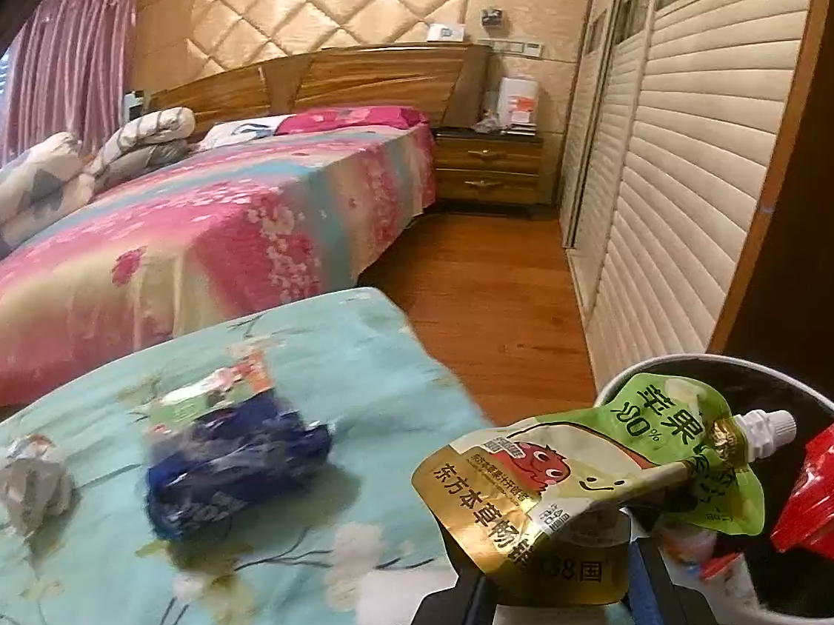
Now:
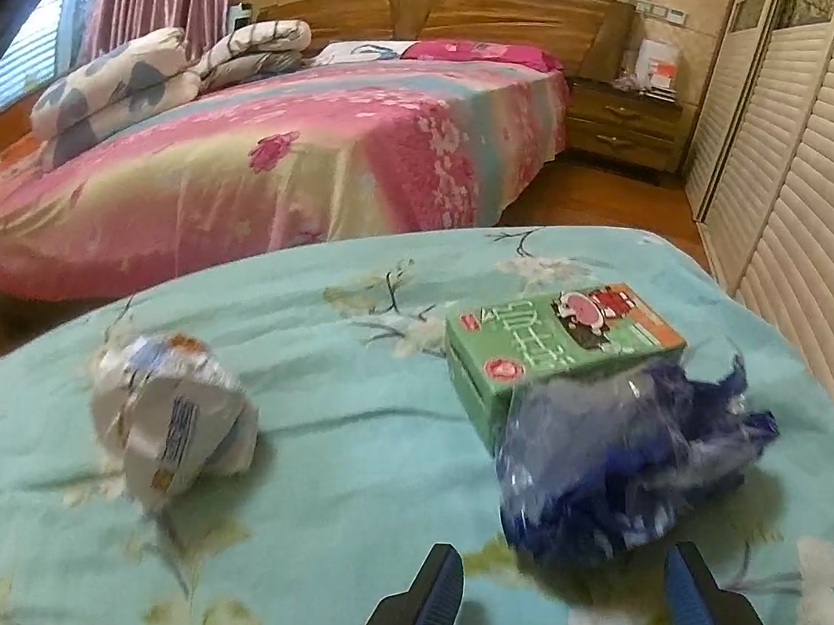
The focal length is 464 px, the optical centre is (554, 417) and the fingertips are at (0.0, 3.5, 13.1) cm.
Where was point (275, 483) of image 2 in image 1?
[78, 515]
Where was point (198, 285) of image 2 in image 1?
[60, 395]
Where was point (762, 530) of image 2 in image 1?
[328, 517]
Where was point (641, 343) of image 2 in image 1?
[242, 395]
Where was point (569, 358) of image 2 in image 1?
[195, 415]
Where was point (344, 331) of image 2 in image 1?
[124, 418]
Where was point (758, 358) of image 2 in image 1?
[393, 380]
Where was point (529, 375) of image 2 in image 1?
[171, 432]
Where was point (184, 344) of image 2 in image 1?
[37, 440]
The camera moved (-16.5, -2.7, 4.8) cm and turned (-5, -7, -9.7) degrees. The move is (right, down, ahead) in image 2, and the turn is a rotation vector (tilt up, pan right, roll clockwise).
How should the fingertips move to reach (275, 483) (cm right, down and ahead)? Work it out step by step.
In image 1: (78, 515)
Lens distortion: too large to triangulate
Estimated depth ≈ 14.1 cm
Right of the camera ≈ -9.9 cm
Down from the camera ≈ 2.3 cm
Offset = (right, down, depth) − fingertips = (-9.9, 2.3, 14.1) − (0.0, 3.5, 13.1) = (-9.9, -1.2, 1.0) cm
Would closing now pinch that exact spot? no
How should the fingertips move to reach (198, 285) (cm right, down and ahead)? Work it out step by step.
In image 1: (60, 395)
Lens distortion: too large to triangulate
Estimated depth ≈ 20.8 cm
Right of the camera ≈ -21.5 cm
Down from the camera ≈ -8.0 cm
Offset = (right, down, depth) − fingertips = (-21.5, -8.0, 20.8) − (0.0, 3.5, 13.1) = (-21.5, -11.5, 7.7) cm
Would closing now pinch that exact spot? no
